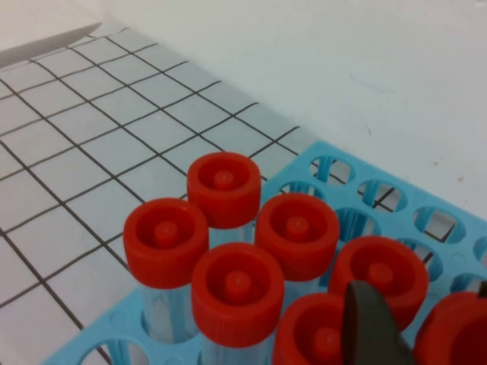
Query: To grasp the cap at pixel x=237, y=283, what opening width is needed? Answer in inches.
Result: 1 in, roughly.
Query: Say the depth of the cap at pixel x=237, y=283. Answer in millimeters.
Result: 136 mm from the camera.
